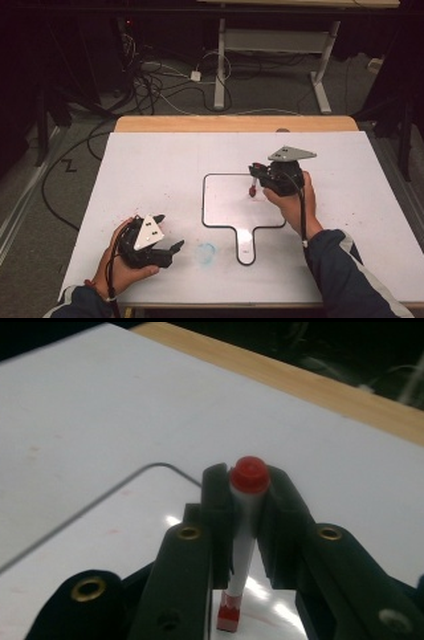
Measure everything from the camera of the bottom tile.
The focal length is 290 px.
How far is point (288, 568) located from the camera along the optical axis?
7.9cm

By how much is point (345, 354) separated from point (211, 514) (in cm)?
181.7

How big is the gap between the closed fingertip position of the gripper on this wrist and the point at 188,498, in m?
0.114

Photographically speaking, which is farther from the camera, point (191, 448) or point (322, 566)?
point (191, 448)

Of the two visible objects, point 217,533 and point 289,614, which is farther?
point 289,614

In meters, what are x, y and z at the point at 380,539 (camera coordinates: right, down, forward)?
(0.119, 0.042, 0.199)

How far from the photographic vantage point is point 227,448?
10.42 inches

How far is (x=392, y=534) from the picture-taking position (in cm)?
20.2

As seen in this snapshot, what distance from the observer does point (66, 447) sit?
26.9 centimetres

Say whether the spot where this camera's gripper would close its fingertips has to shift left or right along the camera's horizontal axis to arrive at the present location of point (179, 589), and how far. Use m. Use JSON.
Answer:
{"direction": "left", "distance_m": 0.017}

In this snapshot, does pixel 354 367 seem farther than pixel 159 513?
Yes

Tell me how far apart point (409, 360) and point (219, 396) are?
4.695 feet

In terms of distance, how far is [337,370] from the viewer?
1.641 meters

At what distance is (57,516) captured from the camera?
217 millimetres

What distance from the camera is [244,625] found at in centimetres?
16.1

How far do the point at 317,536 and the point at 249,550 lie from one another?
3.5cm

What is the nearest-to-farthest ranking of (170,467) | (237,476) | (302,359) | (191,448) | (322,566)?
(322,566), (237,476), (170,467), (191,448), (302,359)

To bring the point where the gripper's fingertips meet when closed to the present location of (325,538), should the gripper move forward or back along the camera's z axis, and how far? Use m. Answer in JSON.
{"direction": "back", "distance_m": 0.043}

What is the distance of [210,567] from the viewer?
0.063 meters

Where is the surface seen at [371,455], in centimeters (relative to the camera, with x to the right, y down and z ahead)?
(14.5, -2.3, 25.7)

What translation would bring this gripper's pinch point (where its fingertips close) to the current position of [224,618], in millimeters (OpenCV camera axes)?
(-5, 60, 26)

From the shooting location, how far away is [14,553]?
198mm

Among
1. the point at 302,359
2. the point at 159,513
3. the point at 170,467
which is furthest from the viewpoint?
the point at 302,359

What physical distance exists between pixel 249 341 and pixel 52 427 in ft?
4.587

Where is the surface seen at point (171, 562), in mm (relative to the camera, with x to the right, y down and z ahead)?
(-9, 17, 62)

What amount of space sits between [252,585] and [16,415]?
0.293 m
